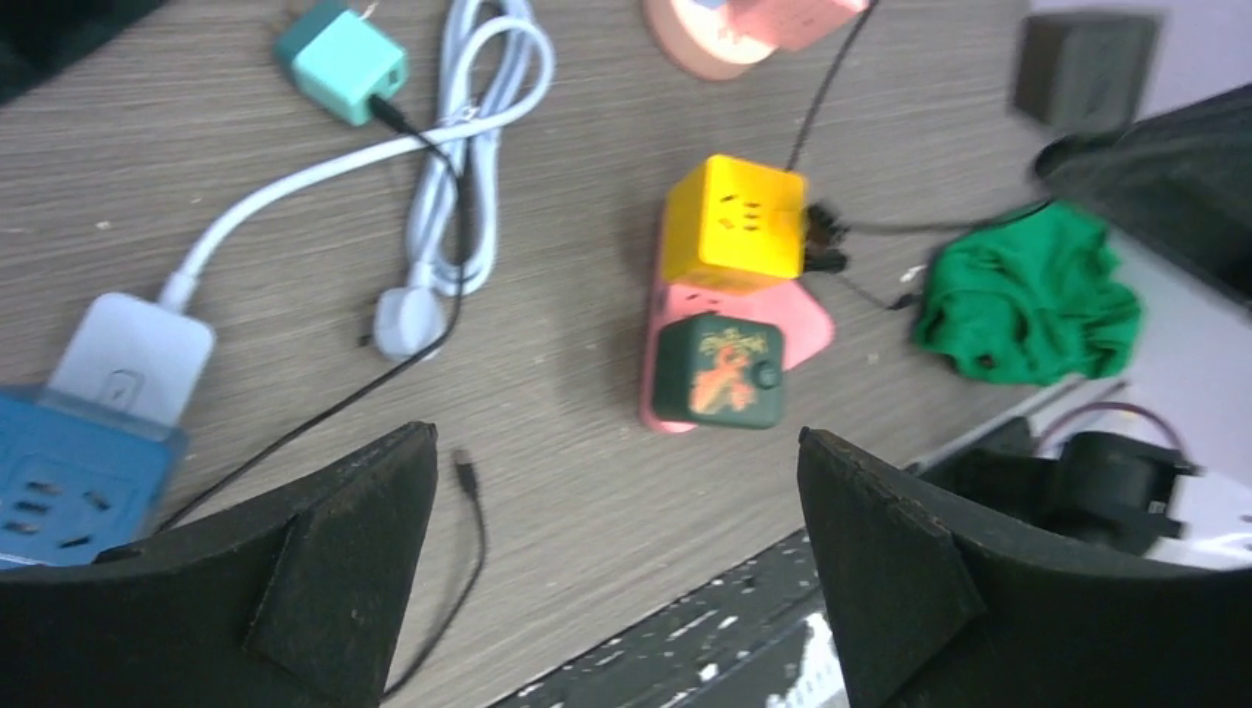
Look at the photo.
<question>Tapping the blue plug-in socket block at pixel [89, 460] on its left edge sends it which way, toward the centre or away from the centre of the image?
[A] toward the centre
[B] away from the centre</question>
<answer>A</answer>
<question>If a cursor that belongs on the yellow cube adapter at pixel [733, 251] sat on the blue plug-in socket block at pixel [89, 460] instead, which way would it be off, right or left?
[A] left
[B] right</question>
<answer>A</answer>
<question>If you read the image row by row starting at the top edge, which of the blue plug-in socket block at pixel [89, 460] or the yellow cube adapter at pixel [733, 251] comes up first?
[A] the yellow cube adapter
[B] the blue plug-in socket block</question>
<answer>A</answer>
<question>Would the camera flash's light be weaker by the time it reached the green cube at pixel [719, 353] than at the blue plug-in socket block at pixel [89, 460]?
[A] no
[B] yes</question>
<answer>B</answer>
